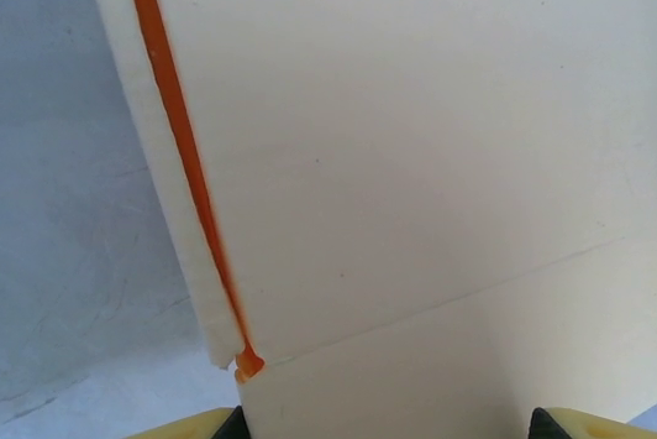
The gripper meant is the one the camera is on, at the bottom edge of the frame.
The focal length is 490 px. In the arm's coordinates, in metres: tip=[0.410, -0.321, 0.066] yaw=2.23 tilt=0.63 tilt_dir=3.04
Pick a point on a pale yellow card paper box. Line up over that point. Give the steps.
Pale yellow card paper box: at (468, 199)
Spot straight below the gripper: (391, 433)
Gap right in the picture ≈ 0.016 m
Gap up in the picture ≈ 0.045 m
Picture right, in the arm's axes = (cos(yaw), sin(yaw)) = (cos(2.23), sin(2.23)) = (-0.612, 0.790)
Picture up, in the arm's axes = (-sin(yaw), cos(yaw)) = (-0.790, -0.612)
Move = gap right × picture right + gap up × picture up = 0.016 × (-0.612, 0.790) + 0.045 × (-0.790, -0.612) = (-0.045, -0.015) m
Target = tip + move = (0.410, -0.321) + (-0.045, -0.015) = (0.365, -0.336) m
Length of the move = √((-0.045)² + (-0.015)²) = 0.047 m
Lined up to begin with (within 0.02 m)? 0.047 ≥ 0.02, so no
